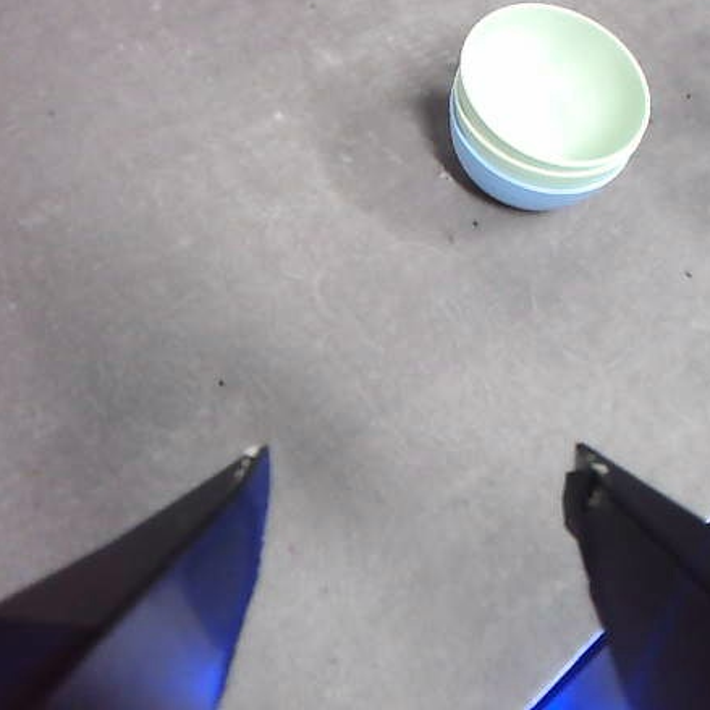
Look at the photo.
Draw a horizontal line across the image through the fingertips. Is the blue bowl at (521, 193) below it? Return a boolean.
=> false
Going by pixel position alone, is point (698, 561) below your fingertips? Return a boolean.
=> true
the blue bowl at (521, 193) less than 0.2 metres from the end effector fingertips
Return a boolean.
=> false
